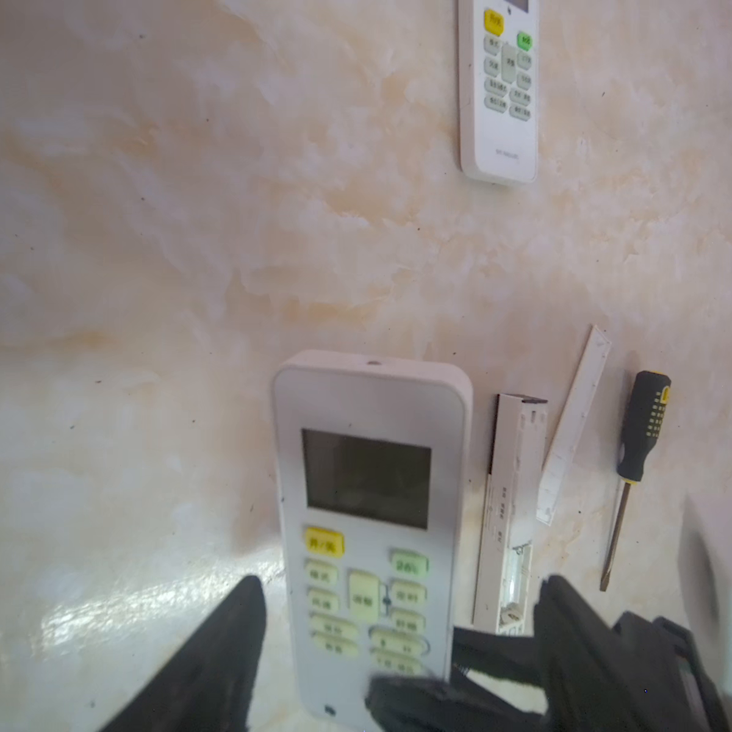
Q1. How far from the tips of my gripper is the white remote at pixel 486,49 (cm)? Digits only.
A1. 25

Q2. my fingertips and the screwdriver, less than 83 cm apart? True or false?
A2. True

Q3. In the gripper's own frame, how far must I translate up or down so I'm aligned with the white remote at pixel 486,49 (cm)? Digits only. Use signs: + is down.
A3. -13

